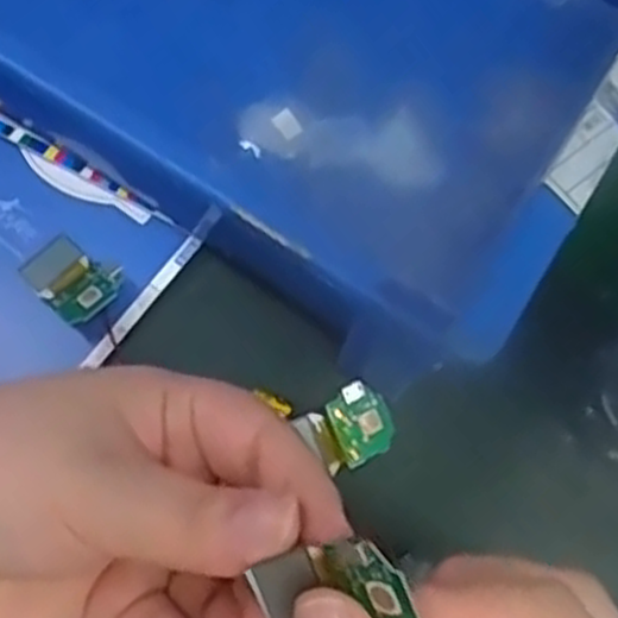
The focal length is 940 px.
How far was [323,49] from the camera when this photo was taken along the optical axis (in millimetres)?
362

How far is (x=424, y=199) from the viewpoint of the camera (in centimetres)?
33.5

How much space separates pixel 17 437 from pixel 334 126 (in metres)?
0.169

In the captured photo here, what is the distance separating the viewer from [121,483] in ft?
0.743

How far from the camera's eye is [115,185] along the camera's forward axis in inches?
13.24

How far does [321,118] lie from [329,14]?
0.055m

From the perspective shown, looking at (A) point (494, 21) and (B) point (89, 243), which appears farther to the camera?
(A) point (494, 21)

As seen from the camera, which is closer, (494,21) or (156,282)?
(156,282)

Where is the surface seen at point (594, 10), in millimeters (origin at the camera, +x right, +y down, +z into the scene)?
(114, -120, 377)

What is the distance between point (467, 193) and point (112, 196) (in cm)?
12.7

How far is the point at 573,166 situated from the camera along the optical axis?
289 millimetres

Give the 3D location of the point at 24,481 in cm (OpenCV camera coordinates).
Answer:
(-6.9, 4.2, 22.8)

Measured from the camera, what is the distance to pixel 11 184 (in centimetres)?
33.5

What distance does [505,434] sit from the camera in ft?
1.045

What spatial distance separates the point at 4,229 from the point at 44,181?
23mm

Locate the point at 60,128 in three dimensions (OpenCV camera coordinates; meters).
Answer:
(-0.094, -0.068, 0.343)

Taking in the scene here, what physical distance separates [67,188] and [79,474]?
138 mm

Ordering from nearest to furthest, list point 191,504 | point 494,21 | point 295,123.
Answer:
1. point 191,504
2. point 295,123
3. point 494,21

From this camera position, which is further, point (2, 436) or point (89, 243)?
point (89, 243)

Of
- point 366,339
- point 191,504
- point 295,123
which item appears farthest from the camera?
point 295,123

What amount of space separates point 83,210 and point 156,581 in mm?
136

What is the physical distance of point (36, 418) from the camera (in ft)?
0.784

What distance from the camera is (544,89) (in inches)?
14.11
